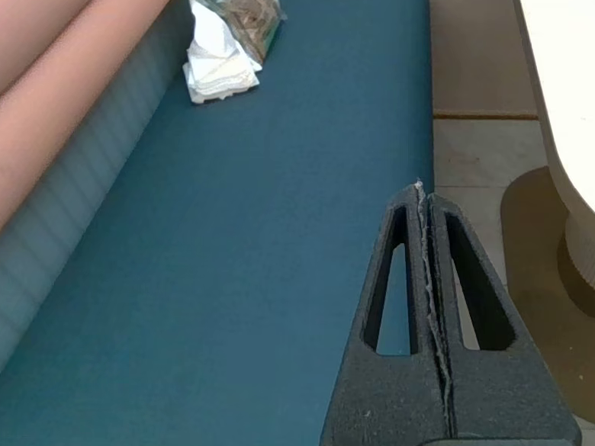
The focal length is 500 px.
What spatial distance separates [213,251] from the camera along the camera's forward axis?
736 mm

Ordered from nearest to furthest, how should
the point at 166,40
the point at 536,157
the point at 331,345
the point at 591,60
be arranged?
the point at 591,60
the point at 331,345
the point at 166,40
the point at 536,157

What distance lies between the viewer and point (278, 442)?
538mm

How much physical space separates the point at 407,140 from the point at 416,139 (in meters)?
0.016

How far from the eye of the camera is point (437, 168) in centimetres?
158.4

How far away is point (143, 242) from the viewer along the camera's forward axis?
77.3 centimetres

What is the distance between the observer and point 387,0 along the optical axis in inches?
46.50

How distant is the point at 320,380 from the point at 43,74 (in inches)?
20.43

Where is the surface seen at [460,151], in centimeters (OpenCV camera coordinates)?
(54.8, -24.2, 162.2)

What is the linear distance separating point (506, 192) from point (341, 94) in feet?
2.337

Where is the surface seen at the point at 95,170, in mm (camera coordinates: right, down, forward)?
(-311, -83, 843)

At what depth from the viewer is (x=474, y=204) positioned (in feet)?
4.765

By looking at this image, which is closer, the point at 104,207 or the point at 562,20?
the point at 562,20

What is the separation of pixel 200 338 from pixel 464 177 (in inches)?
45.23

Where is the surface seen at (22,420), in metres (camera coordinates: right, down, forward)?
(-0.310, 0.226, 0.623)

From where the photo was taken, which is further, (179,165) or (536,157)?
(536,157)

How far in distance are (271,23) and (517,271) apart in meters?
0.829

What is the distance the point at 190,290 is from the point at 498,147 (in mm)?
1263

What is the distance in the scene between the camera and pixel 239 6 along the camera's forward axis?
1.014 metres

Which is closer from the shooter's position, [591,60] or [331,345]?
[591,60]

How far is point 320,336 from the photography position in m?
0.611

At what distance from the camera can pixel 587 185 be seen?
0.324 m

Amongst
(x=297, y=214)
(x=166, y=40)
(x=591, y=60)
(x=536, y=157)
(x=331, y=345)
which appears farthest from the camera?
(x=536, y=157)
